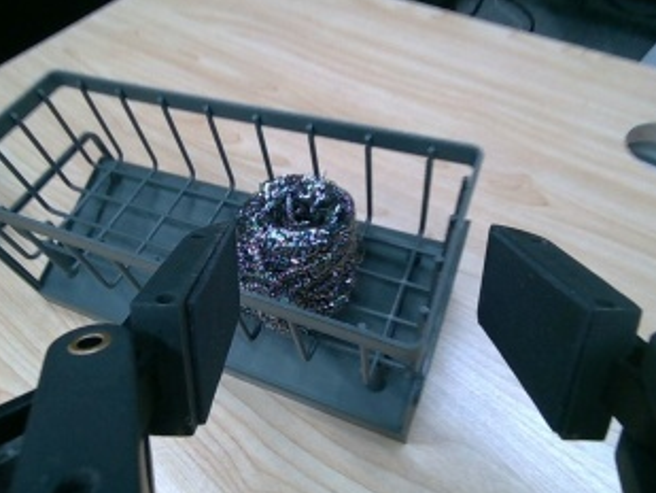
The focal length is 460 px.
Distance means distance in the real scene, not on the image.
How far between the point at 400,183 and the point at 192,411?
0.26 m

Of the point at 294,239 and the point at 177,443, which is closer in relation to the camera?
the point at 294,239

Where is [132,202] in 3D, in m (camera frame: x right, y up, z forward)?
(-0.118, 0.026, 0.277)

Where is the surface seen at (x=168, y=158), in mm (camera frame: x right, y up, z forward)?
(-122, 67, 350)

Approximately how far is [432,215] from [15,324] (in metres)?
0.27

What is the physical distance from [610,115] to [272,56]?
0.917 feet

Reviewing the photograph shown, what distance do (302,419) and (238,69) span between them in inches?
12.33

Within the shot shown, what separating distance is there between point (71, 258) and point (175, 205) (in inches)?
2.76

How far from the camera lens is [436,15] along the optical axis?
1.416 feet

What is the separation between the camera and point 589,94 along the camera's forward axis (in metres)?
0.35

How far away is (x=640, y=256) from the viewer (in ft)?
0.86

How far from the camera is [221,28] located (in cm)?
45.5

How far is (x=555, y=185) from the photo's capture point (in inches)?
11.74

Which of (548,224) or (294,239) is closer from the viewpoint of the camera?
(294,239)

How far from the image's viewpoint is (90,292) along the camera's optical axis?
0.27 metres

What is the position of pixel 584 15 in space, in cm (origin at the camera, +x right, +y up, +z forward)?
(86.4, 77.5, 154.4)

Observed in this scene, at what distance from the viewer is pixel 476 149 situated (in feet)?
0.59

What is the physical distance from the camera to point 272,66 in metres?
0.41

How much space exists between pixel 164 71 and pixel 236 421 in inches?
12.96

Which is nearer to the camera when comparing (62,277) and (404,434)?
(404,434)

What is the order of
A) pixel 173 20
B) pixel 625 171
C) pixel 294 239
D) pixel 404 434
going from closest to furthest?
pixel 294 239, pixel 404 434, pixel 625 171, pixel 173 20

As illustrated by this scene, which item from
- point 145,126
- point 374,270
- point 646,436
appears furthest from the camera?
point 145,126

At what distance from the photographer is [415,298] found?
8.75 inches
